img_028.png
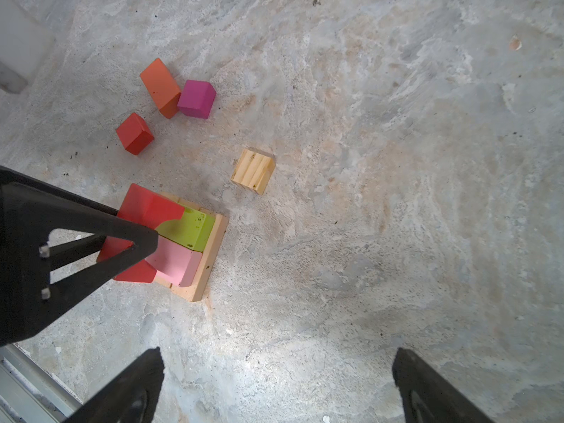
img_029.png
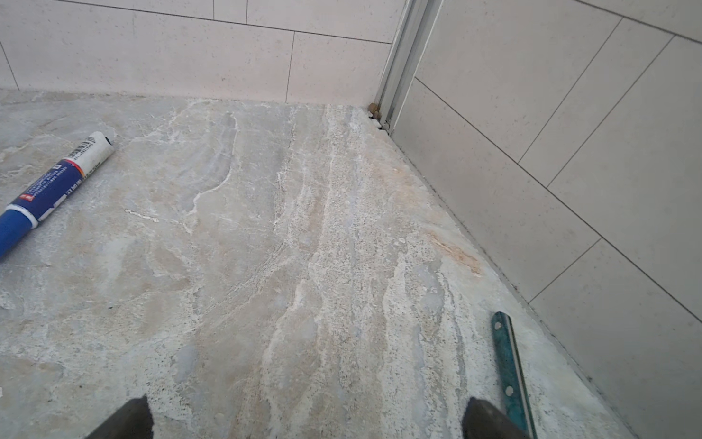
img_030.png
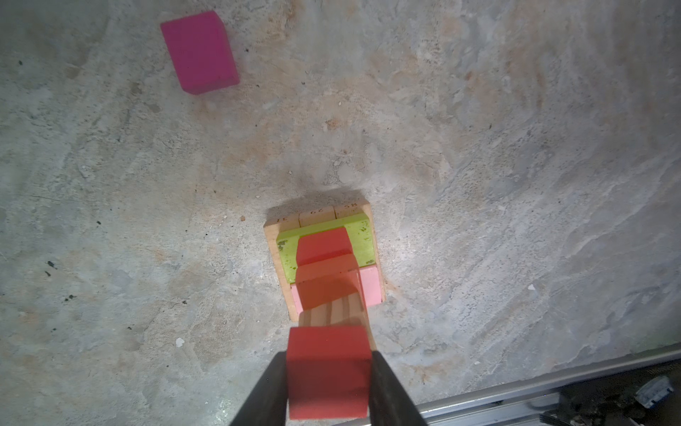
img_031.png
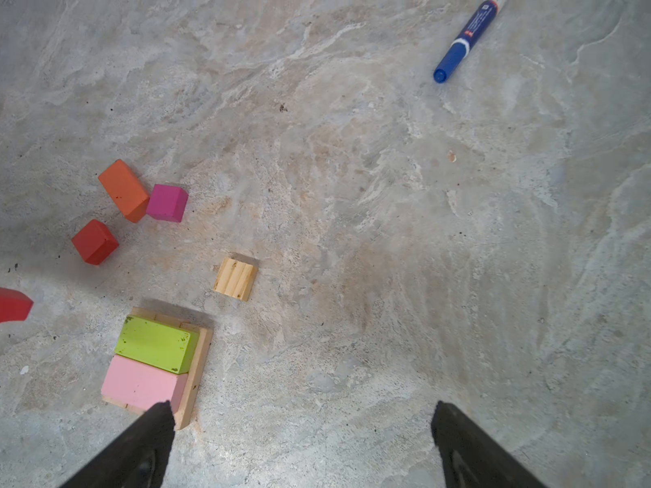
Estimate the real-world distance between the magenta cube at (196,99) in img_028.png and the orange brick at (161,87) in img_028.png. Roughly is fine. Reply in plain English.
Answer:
Just about 51 mm.
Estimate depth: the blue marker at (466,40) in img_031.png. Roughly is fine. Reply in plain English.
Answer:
About 292 mm from the camera.
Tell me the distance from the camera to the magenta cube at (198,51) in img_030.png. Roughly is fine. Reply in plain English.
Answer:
129 mm.
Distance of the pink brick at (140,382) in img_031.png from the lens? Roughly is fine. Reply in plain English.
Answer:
Roughly 193 mm from the viewpoint.
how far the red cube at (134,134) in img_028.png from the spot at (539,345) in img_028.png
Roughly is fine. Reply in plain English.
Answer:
Estimated: 376 mm.
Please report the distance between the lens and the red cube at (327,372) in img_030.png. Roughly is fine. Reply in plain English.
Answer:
I'd estimate 84 mm.
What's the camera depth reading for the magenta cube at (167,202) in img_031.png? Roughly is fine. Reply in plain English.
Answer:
Somewhere near 256 mm.
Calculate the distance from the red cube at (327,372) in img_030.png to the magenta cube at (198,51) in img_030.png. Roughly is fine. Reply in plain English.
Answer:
Around 160 mm.
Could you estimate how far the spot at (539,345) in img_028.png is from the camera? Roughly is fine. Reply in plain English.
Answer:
149 mm or so.
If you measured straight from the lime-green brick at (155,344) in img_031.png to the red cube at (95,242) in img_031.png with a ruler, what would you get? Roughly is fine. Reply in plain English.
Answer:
Approximately 126 mm.
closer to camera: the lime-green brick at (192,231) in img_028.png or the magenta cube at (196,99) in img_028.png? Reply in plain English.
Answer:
I'd say the lime-green brick.
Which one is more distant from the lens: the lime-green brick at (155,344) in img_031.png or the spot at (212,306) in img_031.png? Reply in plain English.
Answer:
The spot at (212,306) in img_031.png is deeper.
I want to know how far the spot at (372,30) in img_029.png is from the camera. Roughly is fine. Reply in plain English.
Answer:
445 mm.
